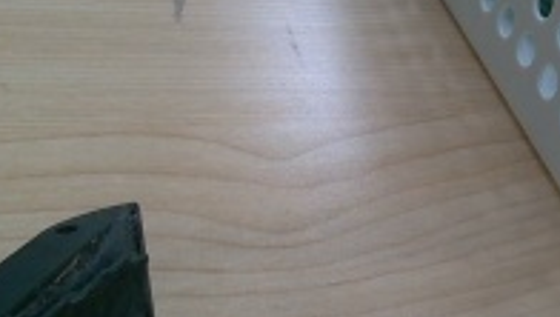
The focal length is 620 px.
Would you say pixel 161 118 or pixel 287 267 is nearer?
pixel 287 267

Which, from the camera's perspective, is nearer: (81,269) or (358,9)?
(81,269)

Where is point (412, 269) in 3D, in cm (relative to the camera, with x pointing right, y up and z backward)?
(3.2, -2.7, -14.7)

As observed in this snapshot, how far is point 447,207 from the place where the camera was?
0.16m

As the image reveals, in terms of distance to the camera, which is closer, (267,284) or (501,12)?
(267,284)

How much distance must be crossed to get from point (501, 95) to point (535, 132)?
0.03m

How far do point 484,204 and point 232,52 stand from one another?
91 mm

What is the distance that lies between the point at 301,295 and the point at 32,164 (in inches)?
2.87

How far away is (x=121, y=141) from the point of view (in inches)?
6.69

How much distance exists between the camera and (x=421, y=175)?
6.72 inches

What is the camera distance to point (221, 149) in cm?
17.1

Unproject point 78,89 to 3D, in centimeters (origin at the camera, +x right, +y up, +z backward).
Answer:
(-5.3, 1.8, -18.3)

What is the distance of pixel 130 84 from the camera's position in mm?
187

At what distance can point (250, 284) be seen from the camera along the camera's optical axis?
0.14m

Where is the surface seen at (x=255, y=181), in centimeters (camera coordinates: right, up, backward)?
(-0.6, -0.6, -16.4)

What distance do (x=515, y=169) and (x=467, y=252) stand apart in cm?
3.9

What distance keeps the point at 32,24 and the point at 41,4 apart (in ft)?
0.04

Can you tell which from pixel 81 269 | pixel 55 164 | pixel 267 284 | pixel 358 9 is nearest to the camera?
pixel 81 269

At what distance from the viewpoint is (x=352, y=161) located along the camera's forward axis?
0.17 metres

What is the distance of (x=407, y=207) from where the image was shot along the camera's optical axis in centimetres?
16.1

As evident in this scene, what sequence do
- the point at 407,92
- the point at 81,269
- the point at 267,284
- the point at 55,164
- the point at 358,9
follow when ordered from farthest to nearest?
the point at 358,9
the point at 407,92
the point at 55,164
the point at 267,284
the point at 81,269

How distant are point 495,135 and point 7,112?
0.445 ft

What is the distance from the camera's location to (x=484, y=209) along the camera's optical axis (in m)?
0.16
